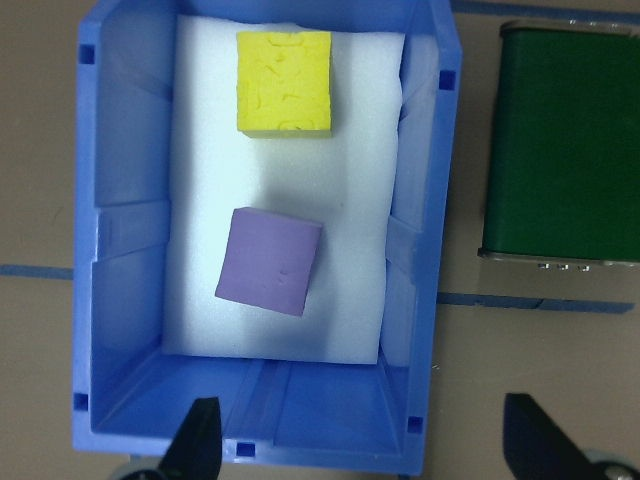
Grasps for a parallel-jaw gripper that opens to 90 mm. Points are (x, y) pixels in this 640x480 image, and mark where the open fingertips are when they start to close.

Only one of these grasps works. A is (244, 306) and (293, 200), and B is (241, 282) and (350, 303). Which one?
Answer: A

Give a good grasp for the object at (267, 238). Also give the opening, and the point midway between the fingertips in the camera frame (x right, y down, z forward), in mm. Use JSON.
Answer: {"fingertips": [[218, 244], [327, 268]], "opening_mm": 79, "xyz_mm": [-36, 11, 327]}

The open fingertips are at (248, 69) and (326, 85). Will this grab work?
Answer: No

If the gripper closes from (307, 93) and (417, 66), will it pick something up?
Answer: No

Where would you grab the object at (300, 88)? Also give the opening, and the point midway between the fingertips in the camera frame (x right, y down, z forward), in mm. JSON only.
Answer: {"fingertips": [[229, 92], [345, 92]], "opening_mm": 80, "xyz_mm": [-25, -102, 317]}

